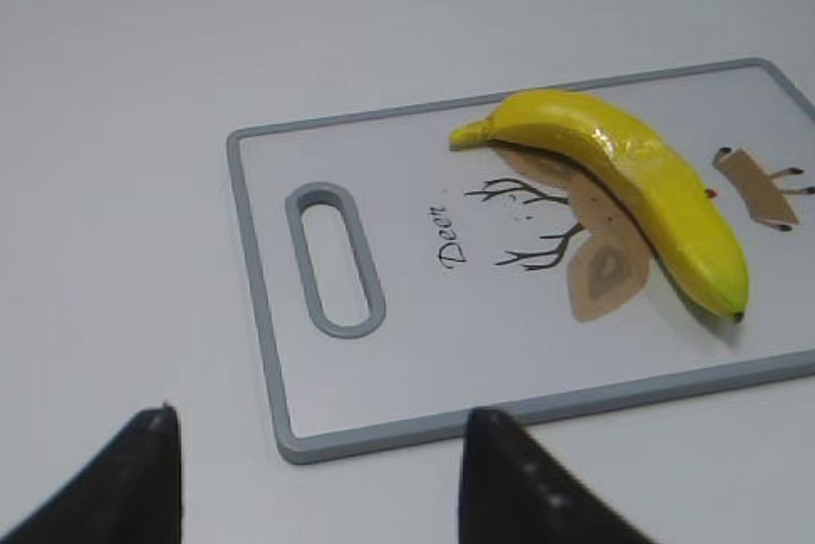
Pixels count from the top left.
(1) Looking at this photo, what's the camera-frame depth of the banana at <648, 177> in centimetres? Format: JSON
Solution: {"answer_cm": 43.7}
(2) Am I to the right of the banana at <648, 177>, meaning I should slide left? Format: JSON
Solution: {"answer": false}
